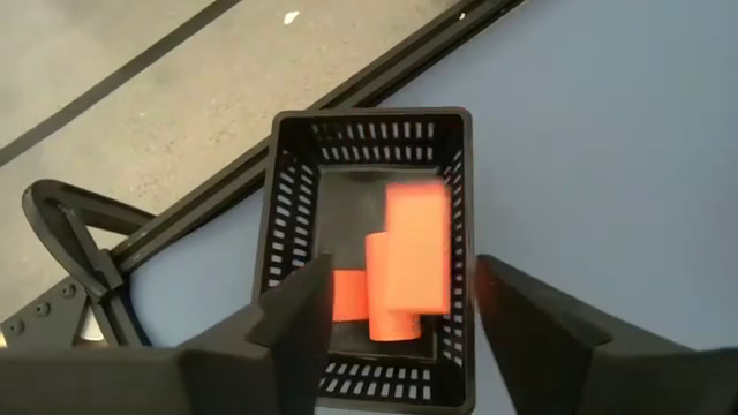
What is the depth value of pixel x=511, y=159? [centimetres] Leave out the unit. 24.1
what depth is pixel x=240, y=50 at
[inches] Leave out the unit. 42.5
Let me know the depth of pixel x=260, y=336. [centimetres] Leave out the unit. 6.2
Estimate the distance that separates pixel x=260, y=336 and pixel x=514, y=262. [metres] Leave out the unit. 0.196
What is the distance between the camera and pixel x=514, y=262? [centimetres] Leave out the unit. 22.6
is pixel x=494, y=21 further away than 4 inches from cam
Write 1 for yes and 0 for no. 1
